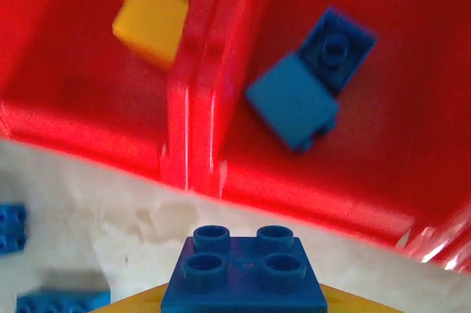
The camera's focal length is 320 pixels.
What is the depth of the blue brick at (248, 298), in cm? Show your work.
True size ≈ 3.0 cm
Endpoints: (163, 298), (325, 298)
Size in pixels = 325 - 163 = 162 px
Distance = focal length × true size / size in pixels = 320 × 3.0 / 162 = 5.9 cm
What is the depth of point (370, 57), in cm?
18.8
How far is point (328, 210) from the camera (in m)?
0.151
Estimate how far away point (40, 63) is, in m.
0.186
